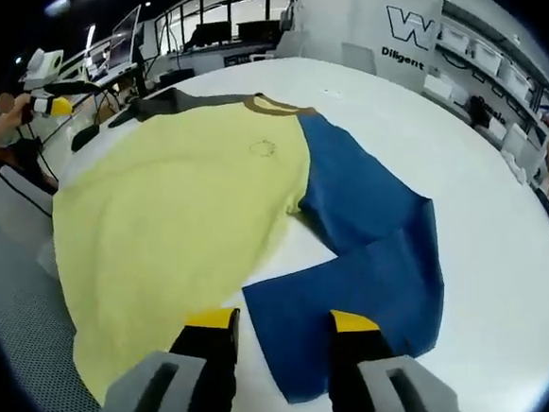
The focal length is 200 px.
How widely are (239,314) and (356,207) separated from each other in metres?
0.133

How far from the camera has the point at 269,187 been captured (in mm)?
187

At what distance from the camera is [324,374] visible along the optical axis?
87 mm

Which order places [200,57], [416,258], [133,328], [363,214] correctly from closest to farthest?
[133,328]
[416,258]
[363,214]
[200,57]

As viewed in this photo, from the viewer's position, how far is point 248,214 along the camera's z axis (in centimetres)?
16.7

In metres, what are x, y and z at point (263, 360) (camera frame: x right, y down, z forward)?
(-0.007, 0.094, 0.095)

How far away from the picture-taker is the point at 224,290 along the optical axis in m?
0.125

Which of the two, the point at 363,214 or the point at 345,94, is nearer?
the point at 363,214

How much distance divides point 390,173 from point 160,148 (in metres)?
0.304

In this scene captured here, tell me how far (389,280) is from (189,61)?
2.755 meters

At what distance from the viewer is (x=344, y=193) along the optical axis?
182mm

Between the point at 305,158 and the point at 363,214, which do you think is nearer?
the point at 363,214

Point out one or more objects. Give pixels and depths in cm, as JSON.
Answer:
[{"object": "blue sleeve", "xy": [371, 258], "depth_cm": 13.7}]

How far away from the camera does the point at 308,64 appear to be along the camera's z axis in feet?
2.302

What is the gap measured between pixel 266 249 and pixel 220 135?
182mm

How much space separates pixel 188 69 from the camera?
1.856m

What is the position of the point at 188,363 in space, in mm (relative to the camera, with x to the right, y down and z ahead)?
(-32, 57, 51)

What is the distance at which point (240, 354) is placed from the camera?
9.7 centimetres
